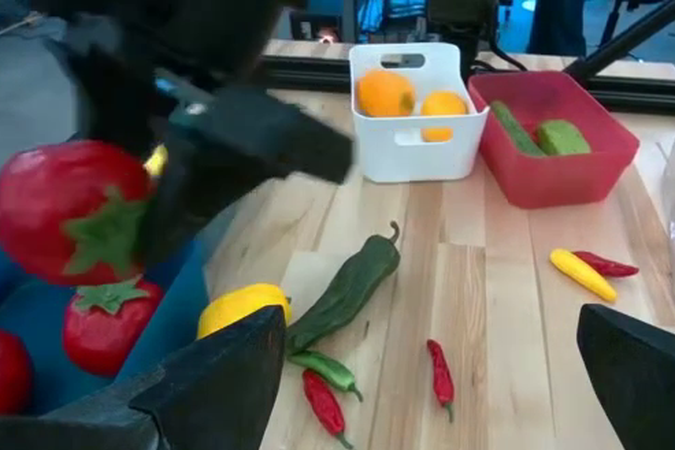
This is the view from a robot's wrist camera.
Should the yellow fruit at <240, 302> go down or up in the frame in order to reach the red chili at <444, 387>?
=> down
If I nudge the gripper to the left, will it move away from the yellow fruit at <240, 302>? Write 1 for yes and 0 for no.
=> 0
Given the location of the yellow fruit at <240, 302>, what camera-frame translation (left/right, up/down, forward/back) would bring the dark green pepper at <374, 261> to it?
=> 3.6 inches left, 1.1 inches down, 2.0 inches back
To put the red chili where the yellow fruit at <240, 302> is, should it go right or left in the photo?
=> left
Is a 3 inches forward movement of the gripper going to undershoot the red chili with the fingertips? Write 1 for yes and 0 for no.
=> 1
